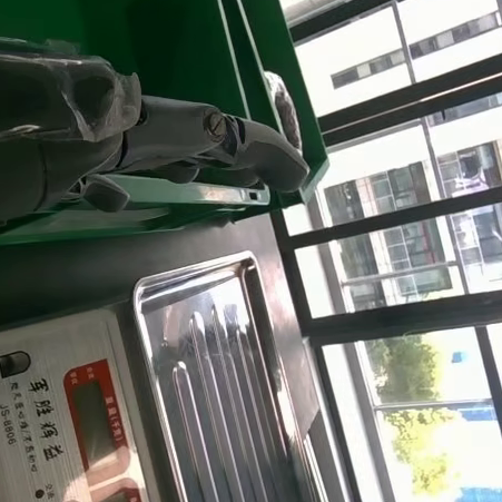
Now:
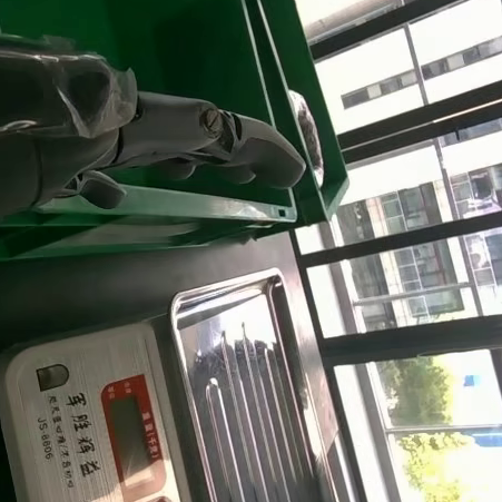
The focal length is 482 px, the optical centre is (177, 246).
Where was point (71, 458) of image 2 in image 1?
[34, 442]
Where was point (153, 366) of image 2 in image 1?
[116, 352]
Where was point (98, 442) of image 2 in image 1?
[61, 427]
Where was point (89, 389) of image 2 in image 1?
[51, 374]
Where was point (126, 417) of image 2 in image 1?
[89, 402]
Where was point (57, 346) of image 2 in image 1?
[18, 333]
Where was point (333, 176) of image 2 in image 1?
[312, 158]
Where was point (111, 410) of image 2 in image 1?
[74, 395]
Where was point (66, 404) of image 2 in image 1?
[28, 390]
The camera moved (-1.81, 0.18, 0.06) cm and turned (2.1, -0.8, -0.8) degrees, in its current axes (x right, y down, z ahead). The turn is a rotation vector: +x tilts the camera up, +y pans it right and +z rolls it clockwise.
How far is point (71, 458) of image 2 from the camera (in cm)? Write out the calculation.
Same point in image 1: (34, 442)
Lens distortion: small
Without the rotation = (34, 442) rotated by (-2.1, 0.8, 0.8) degrees = (36, 460)
Disparity in x = 36 - 71 = -35 px
Pixels from centre = 36 - 177 = -141 px
Depth = (focal length * move right - pixels from centre * move ahead) / disparity = (482 * (-1.81) - (-141) * 0.06) / (-35) = (-872.42 - (-8.46)) / (-35) = -863.96 / (-35) = 24.7 cm
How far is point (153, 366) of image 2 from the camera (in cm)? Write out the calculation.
Same point in image 1: (116, 352)
Lens distortion: small
Without the rotation = (116, 352) rotated by (-2.1, 0.8, 0.8) degrees = (121, 370)
Disparity in x = 121 - 153 = -32 px
Pixels from centre = 121 - 177 = -56 px
Depth = (focal length * move right - pixels from centre * move ahead) / disparity = (482 * (-1.81) - (-56) * 0.06) / (-32) = (-872.42 - (-3.36)) / (-32) = -869.06 / (-32) = 27.2 cm
